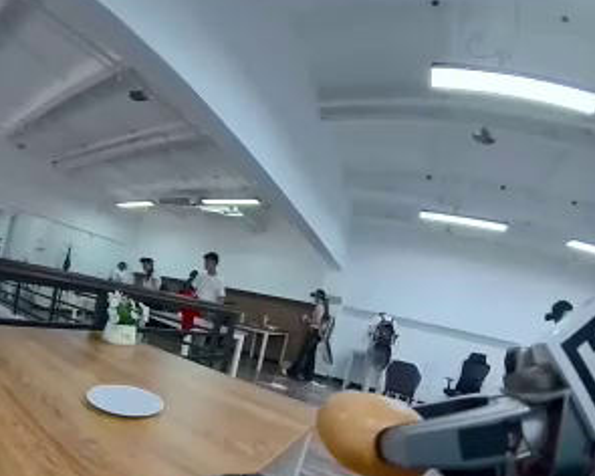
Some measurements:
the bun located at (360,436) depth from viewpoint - 7.2 inches
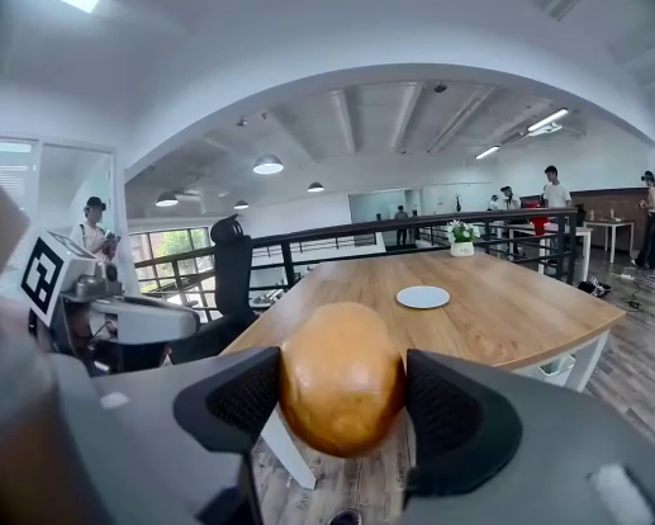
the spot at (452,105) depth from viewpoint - 119.2 inches
